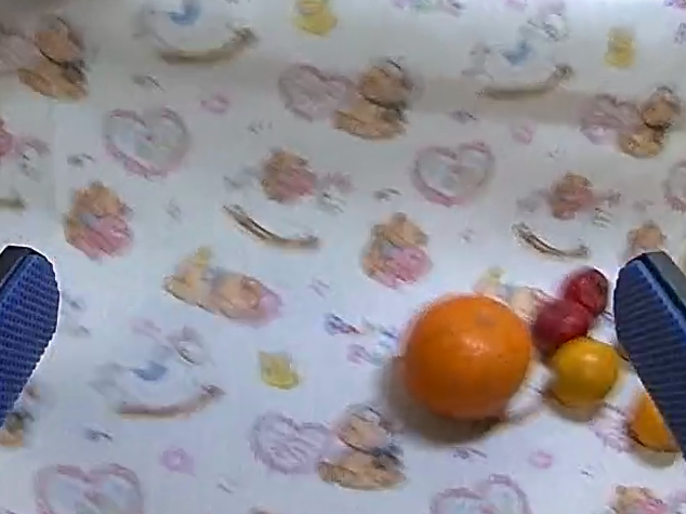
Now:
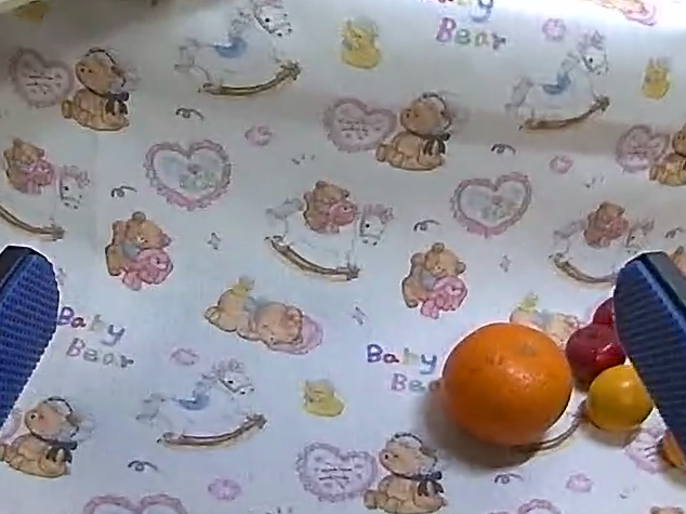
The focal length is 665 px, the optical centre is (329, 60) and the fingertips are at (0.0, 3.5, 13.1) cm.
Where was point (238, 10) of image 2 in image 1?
out of view
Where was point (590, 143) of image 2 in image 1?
[553, 112]
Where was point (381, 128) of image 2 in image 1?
[338, 95]
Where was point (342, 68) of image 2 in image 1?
[297, 35]
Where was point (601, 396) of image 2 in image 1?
[566, 370]
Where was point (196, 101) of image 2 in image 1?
[151, 68]
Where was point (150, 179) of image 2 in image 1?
[108, 147]
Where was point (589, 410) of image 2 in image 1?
[554, 386]
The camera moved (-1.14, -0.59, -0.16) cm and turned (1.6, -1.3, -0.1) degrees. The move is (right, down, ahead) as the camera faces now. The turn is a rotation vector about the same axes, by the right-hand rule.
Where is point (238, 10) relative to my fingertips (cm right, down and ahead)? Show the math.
In image 1: out of view, so can't triangulate
Estimated depth ≈ 24.7 cm
Right of the camera = (x - centre x) · depth / focal length = (238 - 329) · 24.7 / 665 = -3.4 cm
Down from the camera = (y - centre y) · depth / focal length = (10 - 60) · 24.7 / 665 = -1.9 cm
Offset = (right, down, depth) - fingertips = (-3.4, -1.9, 24.7) - (0.0, 3.5, 13.1) = (-3.4, -5.4, 11.6) cm
Between the fingers? no
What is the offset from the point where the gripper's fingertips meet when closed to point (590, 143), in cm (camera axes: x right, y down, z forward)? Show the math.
In image 1: (553, 112)
Lens distortion: too large to triangulate
Estimated depth ≈ 27.6 cm
Right of the camera ≈ 11.5 cm
Down from the camera ≈ 3.6 cm
Offset = (right, down, depth) - fingertips = (11.5, 3.6, 27.6) - (0.0, 3.5, 13.1) = (11.5, 0.1, 14.5) cm
Between the fingers? no
